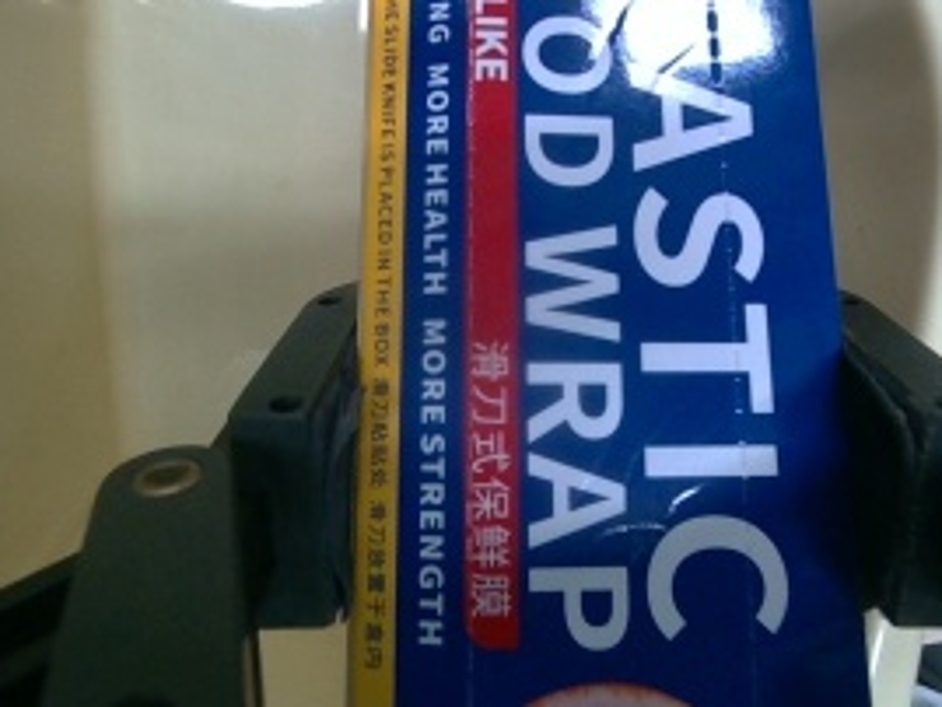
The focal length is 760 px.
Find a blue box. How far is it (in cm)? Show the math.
Pixel: (600, 218)
Opposite edges: (358, 287), (835, 287)
Size in the image = 835 - 358 = 477 px
Actual size ≈ 5.3 cm
Depth = focal length · actual size / size in the image = 760 · 5.3 / 477 = 8.4 cm
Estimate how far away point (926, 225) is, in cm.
10.1
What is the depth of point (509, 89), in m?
0.087
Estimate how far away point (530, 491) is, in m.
0.079
